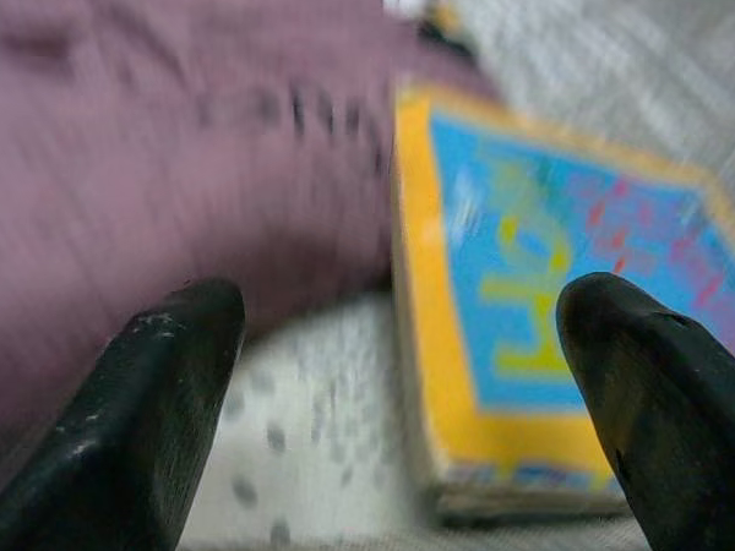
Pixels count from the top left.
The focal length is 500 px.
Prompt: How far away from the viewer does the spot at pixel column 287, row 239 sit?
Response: 14.2 centimetres

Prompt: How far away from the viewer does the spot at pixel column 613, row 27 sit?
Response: 48.0 centimetres

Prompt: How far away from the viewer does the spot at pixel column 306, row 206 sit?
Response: 14.8 centimetres

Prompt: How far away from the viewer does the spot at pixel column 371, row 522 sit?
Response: 13.7 centimetres

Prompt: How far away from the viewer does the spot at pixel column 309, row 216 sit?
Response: 14.7 centimetres

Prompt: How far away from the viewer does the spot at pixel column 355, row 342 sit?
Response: 17.5 centimetres

